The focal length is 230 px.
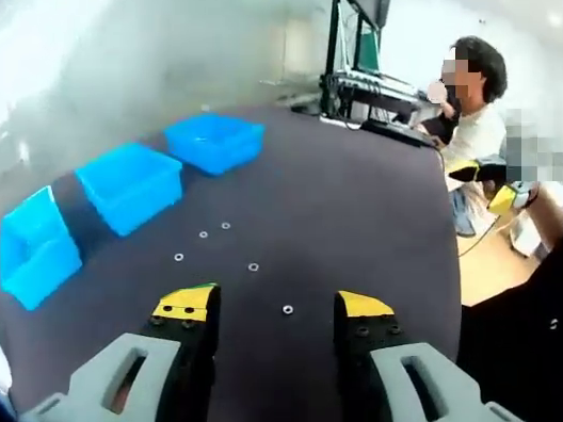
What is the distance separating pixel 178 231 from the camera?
24.2 cm

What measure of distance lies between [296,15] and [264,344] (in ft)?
3.911

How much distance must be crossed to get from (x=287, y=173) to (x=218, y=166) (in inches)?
4.37

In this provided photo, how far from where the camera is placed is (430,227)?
10.85 inches

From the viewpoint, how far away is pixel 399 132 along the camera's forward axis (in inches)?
21.50

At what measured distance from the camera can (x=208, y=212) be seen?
0.893 feet

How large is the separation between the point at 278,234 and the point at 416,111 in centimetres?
169.2

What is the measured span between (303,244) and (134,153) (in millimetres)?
311

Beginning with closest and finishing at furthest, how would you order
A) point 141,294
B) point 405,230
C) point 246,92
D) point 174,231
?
point 141,294 → point 174,231 → point 405,230 → point 246,92

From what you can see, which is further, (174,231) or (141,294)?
(174,231)

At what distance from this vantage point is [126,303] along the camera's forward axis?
162 millimetres

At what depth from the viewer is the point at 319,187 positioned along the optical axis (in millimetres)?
336

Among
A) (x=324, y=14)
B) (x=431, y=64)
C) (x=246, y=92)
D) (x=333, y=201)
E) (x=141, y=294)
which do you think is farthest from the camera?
(x=431, y=64)

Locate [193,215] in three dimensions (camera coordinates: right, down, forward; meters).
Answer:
(-0.109, 0.007, 0.266)

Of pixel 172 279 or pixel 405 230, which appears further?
pixel 405 230

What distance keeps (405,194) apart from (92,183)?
0.514 meters

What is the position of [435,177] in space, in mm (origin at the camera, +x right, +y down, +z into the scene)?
(331, -66, 402)

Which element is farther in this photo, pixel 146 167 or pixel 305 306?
pixel 146 167

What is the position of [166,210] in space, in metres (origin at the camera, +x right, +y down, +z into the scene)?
(-0.149, 0.001, 0.269)

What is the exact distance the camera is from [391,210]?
0.300 meters

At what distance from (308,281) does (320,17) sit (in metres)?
1.379

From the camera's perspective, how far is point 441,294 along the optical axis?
188mm

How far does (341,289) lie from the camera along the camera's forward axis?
0.660 feet
